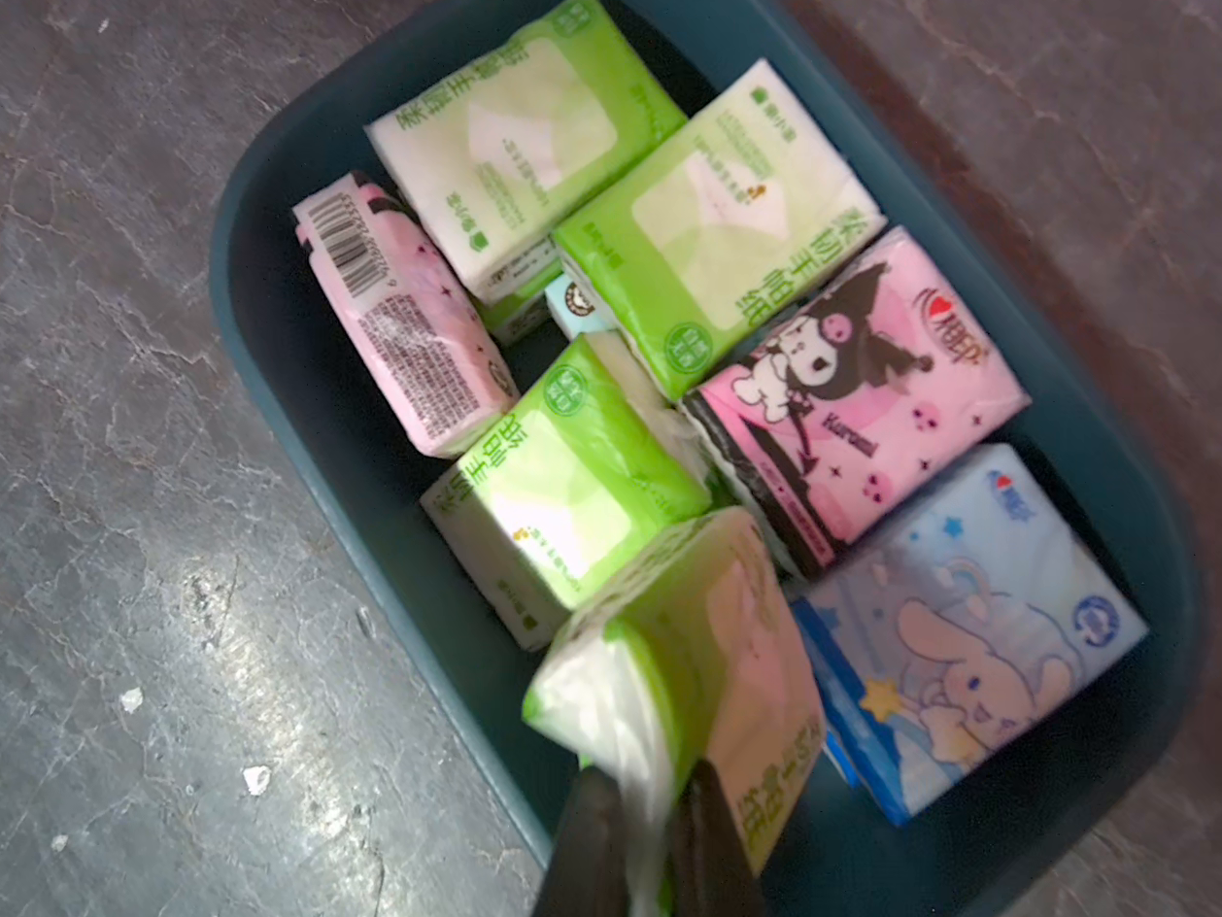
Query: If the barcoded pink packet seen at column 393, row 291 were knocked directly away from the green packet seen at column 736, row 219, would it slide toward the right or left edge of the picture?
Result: Left.
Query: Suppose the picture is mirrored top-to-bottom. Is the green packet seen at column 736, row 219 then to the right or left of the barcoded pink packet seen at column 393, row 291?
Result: Right.
